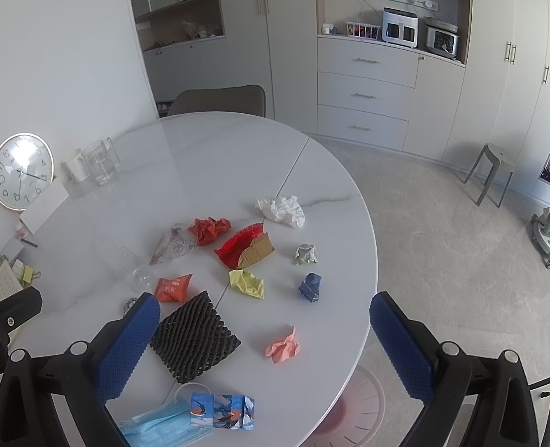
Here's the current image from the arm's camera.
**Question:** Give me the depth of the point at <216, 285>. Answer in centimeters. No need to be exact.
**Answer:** Close to 42 centimeters.

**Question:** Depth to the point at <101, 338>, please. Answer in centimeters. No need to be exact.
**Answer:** Approximately 7 centimeters.

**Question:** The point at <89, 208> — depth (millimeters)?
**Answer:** The point at <89, 208> sits about 591 millimeters away.

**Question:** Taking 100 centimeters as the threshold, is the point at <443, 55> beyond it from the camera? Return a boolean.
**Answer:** True

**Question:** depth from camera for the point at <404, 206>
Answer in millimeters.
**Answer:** It's about 1588 millimeters away.

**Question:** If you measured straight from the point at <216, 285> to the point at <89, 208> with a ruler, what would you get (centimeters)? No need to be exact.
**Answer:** They're about 49 centimeters apart.

